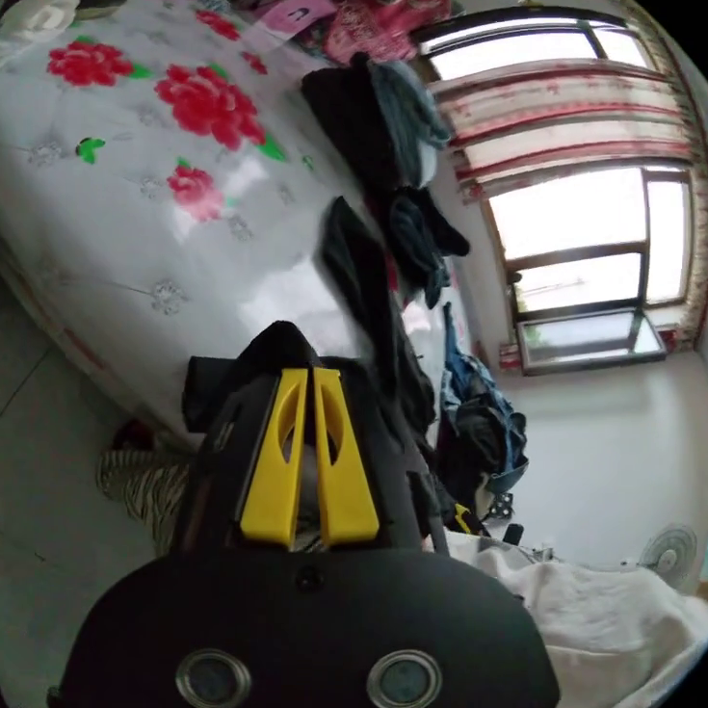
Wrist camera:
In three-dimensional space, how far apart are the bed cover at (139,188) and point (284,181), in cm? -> 25.7 centimeters
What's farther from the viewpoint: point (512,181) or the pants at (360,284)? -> point (512,181)
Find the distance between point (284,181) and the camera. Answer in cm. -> 38.7 centimeters
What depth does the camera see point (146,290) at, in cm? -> 19.0 centimeters
